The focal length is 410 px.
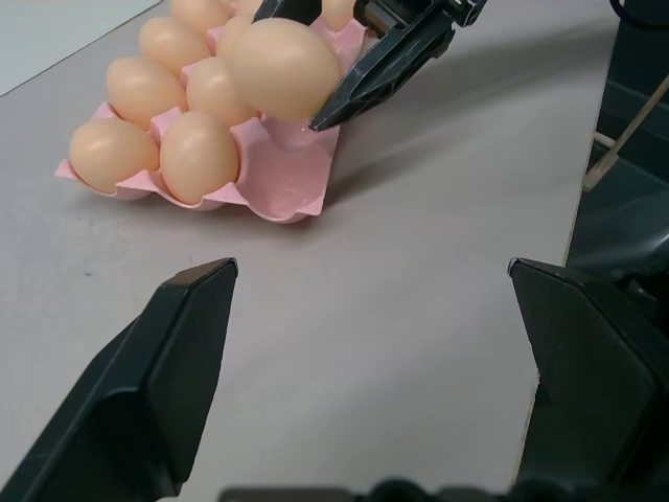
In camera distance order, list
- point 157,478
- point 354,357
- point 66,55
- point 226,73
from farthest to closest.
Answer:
point 66,55
point 226,73
point 354,357
point 157,478

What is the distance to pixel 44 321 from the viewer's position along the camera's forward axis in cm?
19.3

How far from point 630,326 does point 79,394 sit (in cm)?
8.7

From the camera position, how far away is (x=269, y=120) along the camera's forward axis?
8.87 inches

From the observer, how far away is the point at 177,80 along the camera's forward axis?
0.24 metres

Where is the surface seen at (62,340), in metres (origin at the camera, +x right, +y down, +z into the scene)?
(-0.127, 0.041, 0.188)

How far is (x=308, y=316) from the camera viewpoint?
19.1cm

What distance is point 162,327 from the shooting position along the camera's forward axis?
67 millimetres

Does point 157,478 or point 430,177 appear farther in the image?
point 430,177

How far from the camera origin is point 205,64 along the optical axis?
0.22 meters

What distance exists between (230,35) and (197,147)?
84mm

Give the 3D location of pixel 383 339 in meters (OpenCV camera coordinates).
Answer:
(0.021, 0.039, 0.183)

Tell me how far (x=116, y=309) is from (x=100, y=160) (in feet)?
0.24

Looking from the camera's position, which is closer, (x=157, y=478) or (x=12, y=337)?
(x=157, y=478)

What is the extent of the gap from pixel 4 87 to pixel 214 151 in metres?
0.23

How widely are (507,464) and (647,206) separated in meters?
0.36

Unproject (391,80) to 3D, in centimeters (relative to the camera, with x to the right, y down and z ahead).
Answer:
(2.5, -7.8, 18.4)

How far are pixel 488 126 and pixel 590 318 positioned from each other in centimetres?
23.8

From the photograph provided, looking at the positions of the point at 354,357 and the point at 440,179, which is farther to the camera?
the point at 440,179

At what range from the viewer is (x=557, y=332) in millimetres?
82

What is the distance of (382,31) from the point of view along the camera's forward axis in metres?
0.20

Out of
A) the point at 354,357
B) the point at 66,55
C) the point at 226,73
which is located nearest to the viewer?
the point at 354,357

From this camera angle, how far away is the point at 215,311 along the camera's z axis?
0.285ft
